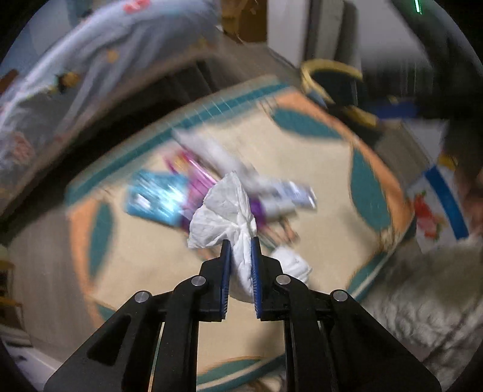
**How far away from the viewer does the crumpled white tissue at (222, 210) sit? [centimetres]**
about 12 cm

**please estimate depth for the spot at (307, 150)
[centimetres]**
about 27 cm

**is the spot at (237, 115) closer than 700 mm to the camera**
yep

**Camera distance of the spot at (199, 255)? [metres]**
about 0.21 m

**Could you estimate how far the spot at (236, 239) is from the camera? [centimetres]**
about 11 cm

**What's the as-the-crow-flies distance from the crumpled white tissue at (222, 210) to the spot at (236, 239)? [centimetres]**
about 2 cm

